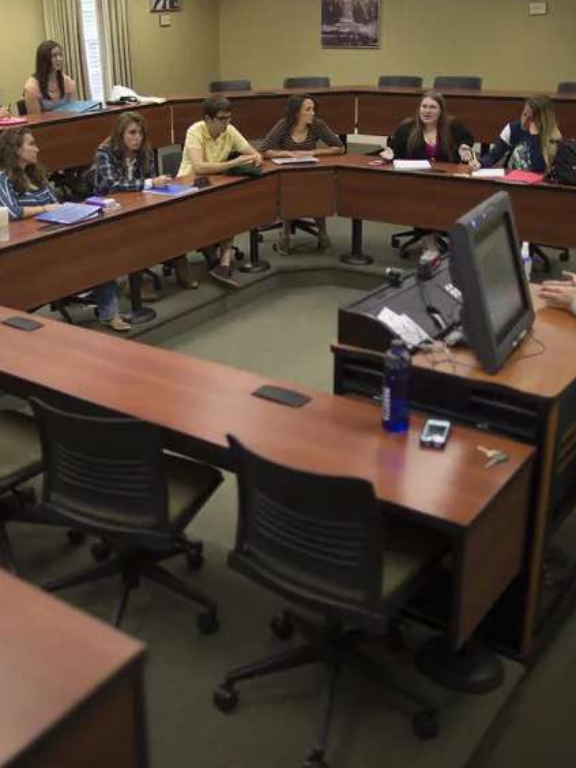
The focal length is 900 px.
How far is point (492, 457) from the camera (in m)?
2.316
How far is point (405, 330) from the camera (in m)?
2.637
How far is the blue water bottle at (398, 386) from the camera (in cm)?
247.5
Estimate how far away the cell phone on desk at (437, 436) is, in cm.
243.0
